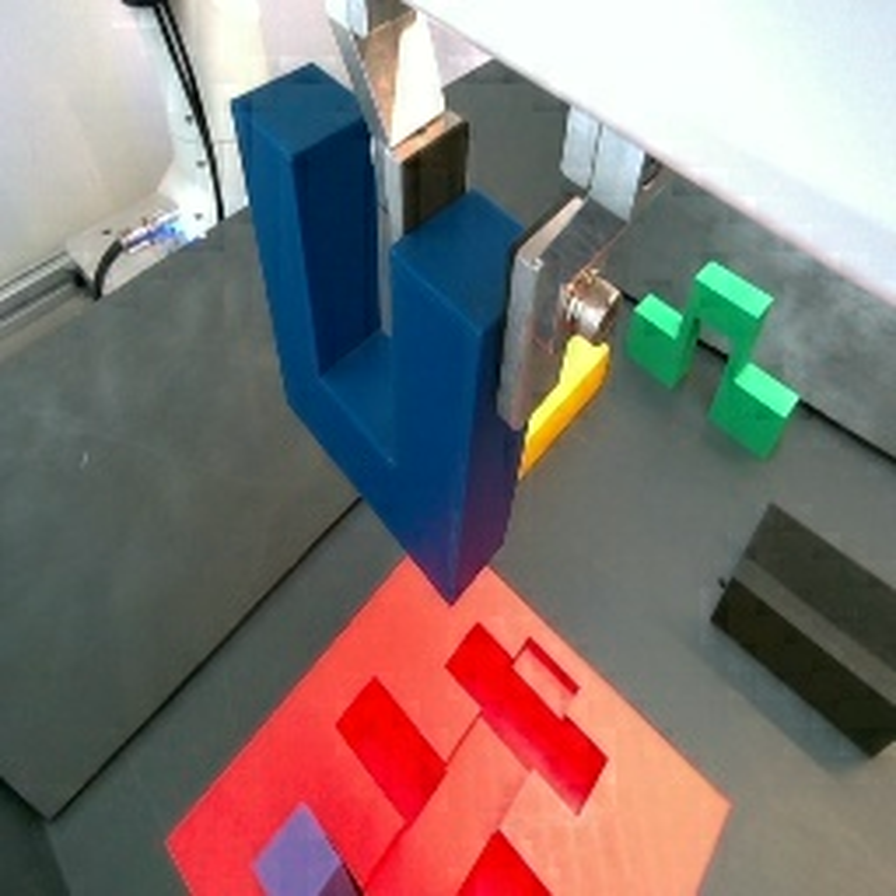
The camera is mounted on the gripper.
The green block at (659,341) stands 4.7 centimetres high.
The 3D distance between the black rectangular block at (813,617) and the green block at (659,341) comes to 23.3 centimetres.
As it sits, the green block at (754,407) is 4.5 centimetres tall.
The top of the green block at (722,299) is 9.9 centimetres above the table.
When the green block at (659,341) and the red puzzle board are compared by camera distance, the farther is the green block.
